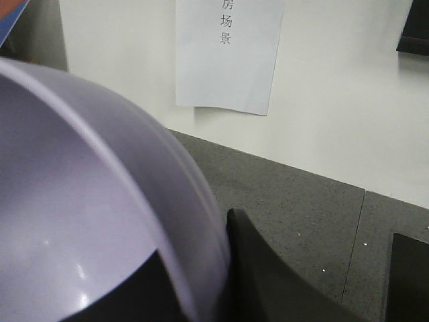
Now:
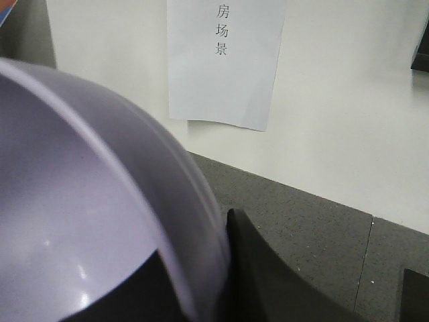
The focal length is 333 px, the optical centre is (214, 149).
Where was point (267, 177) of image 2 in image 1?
[267, 158]
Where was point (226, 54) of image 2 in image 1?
[230, 43]
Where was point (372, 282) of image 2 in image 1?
[365, 244]
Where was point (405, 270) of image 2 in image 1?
[395, 234]
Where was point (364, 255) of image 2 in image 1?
[358, 223]
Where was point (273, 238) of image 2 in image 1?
[275, 209]
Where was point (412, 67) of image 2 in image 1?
[397, 49]
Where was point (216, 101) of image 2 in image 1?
[220, 88]
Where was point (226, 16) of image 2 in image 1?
[230, 7]
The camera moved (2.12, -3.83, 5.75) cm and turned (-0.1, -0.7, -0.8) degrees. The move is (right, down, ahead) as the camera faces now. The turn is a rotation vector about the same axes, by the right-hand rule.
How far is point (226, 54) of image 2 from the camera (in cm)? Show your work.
In image 1: (230, 43)
Lens distortion: small
Without the rotation = (230, 43) rotated by (0.1, 0.7, 0.8) degrees = (236, 43)
Shift in y = 43 − 54 = -11 px
Pixels from centre = 43 − 149 = -106 px
Depth = (focal length × move down − pixels from centre × move ahead) / shift = (333 × (-3.83) − (-106) × 5.75) / (-11) = (-1275.39 − (-609.5)) / (-11) = -665.89 / (-11) = 60.5 cm
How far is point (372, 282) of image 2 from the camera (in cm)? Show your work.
In image 1: (365, 244)
Lens distortion: small
Without the rotation = (365, 244) rotated by (0.1, 0.7, 0.8) degrees = (369, 246)
Shift in y = 246 − 282 = -36 px
Pixels from centre = 246 − 149 = 97 px
Depth = (focal length × move down − pixels from centre × move ahead) / shift = (333 × (-3.83) − 97 × 5.75) / (-36) = (-1275.39 − 557.75) / (-36) = -1833.14 / (-36) = 50.9 cm
